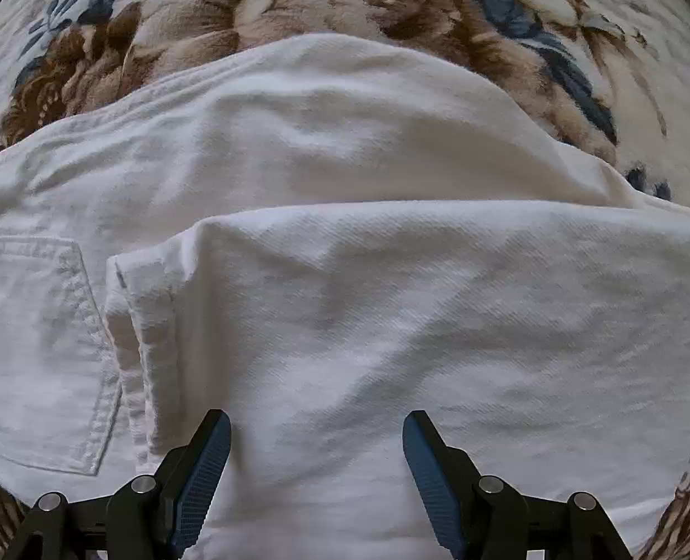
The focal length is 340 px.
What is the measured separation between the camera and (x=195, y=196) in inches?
4.99

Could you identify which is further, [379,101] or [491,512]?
[379,101]

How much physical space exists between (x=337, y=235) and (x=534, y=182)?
0.301 feet

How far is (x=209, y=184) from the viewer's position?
0.416 feet

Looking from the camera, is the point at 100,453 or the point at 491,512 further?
the point at 100,453

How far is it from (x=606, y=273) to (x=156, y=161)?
18.8 cm

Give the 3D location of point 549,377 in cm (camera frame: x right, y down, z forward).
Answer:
(7.9, 3.4, 10.9)

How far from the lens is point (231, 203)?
12.7cm

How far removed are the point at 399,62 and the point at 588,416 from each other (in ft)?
0.54

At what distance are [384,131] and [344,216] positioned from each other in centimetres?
4.1

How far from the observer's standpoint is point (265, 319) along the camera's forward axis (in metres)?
0.12

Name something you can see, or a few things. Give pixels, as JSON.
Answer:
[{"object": "back pocket", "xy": [23, 351]}]

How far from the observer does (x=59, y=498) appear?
5.0 centimetres

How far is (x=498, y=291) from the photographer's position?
0.11 metres

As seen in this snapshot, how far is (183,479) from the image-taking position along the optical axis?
0.226 ft

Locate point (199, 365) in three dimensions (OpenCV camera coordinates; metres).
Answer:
(-0.051, 0.029, 0.110)

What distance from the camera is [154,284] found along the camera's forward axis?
10.1cm
